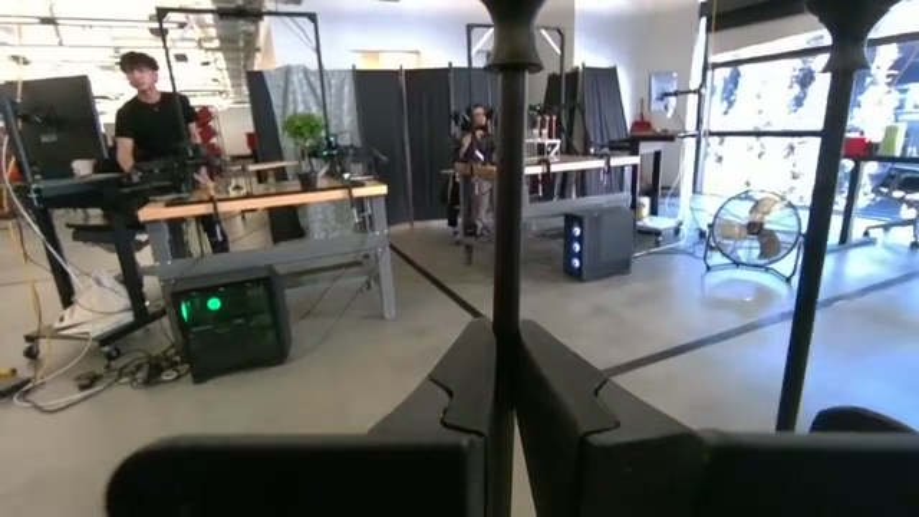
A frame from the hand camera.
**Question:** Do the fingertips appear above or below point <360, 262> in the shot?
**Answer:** Below

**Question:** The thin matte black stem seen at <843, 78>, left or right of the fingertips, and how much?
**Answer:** 0.096 metres right

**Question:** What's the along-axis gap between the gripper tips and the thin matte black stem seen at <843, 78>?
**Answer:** 0.042 metres

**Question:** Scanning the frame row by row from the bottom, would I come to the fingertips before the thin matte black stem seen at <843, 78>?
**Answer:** Yes

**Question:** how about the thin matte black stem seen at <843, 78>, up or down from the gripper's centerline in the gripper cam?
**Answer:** Up

